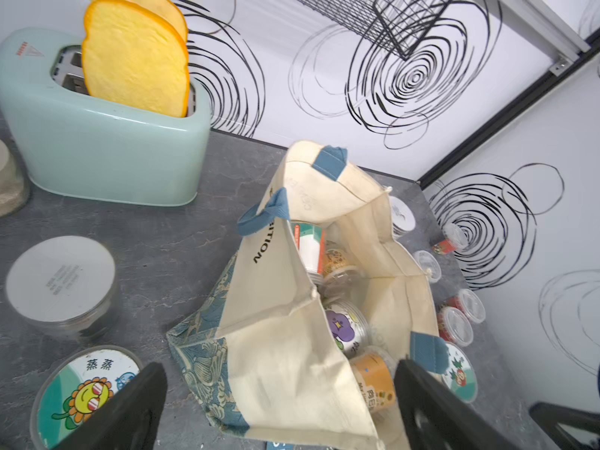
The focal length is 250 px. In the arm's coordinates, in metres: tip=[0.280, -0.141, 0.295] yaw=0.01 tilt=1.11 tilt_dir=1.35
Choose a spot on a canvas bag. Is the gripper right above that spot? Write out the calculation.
Canvas bag: at (267, 372)
Going straight down, the gripper lands at: (179, 397)
Error right in the picture ~ 0.061 m
Error up in the picture ~ 0.016 m
Picture right, in the arm's axes = (cos(yaw), sin(yaw)) = (cos(0.01), sin(0.01)) = (1.000, 0.010)
Picture up, in the arm's axes = (-sin(yaw), cos(yaw)) = (-0.010, 1.000)
Move = error right * picture right + error up * picture up = 0.061 * (1.000, 0.010) + 0.016 * (-0.010, 1.000) = (0.061, 0.017) m
New position = tip + move = (0.280, -0.141) + (0.061, 0.017) = (0.341, -0.124) m
Distance to move = sqrt(0.061**2 + 0.017**2) = 0.063 m
Lined up (within 0.02 m)? 0.063 >= 0.02, so no
